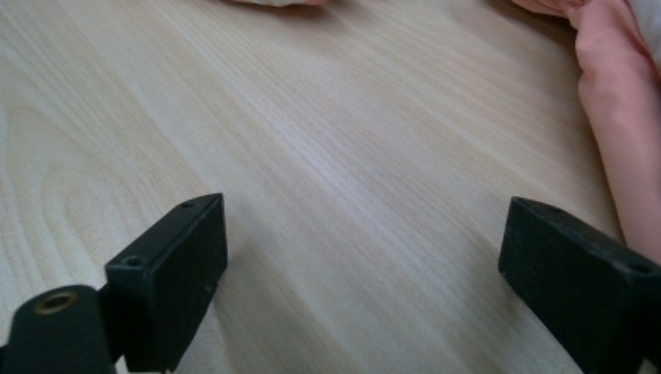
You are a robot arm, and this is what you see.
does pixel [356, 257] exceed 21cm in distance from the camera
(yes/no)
no

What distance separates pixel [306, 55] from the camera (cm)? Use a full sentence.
Seen from the camera, pixel [306, 55] lies at a depth of 14.4cm.

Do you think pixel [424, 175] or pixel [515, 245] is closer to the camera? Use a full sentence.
Measured from the camera, the closer of pixel [424, 175] and pixel [515, 245] is pixel [515, 245].

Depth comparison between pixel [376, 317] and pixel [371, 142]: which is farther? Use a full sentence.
When pixel [376, 317] and pixel [371, 142] are compared by camera distance, the farther is pixel [371, 142].

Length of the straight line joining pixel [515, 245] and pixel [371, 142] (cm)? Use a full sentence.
Pixel [515, 245] and pixel [371, 142] sit about 5.9cm from each other.

